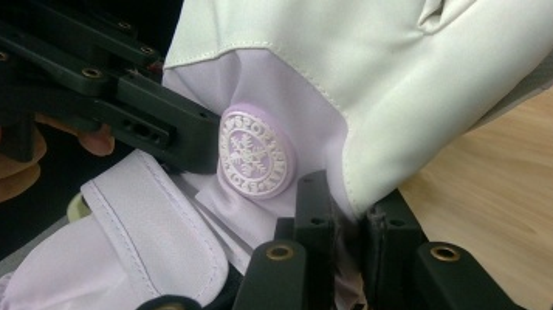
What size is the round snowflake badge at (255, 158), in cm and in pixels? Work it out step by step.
Real size ~ 2.4 cm
Opposite edges: (255, 117), (255, 197)
Size in the image = 197 - 117 = 80 px
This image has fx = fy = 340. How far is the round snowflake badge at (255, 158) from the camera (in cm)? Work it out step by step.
Distance from the camera = focal length * real size / size in the image = 340 * 2.4 / 80 = 10.2 cm
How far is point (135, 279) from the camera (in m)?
0.094
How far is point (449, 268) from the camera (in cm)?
6.7
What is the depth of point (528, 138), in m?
0.319
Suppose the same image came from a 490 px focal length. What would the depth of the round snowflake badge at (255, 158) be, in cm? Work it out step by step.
Distance from the camera = focal length * real size / size in the image = 490 * 2.4 / 80 = 14.7 cm
